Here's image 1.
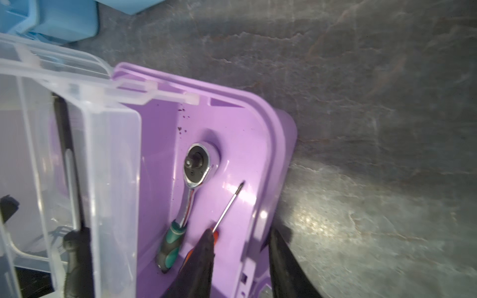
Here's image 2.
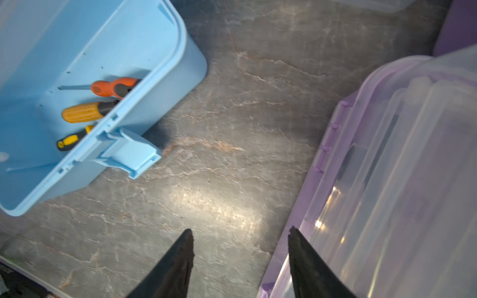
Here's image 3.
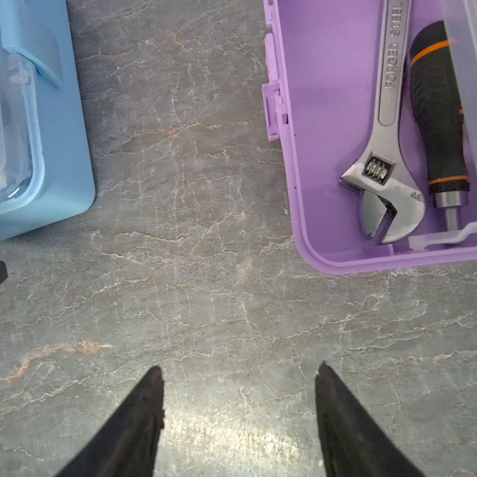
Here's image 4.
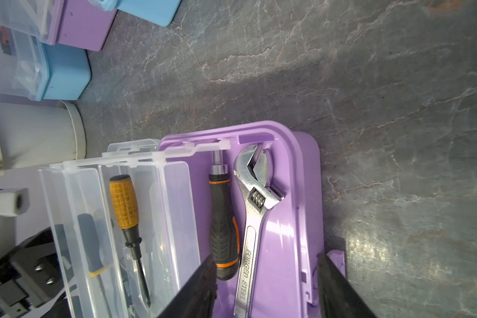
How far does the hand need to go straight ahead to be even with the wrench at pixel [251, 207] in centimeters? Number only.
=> 10
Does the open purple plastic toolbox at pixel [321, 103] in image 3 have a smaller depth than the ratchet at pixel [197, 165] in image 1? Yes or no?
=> No.
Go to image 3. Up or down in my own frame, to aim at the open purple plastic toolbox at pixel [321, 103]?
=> up
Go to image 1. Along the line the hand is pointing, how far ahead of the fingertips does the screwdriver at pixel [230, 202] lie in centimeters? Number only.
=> 6
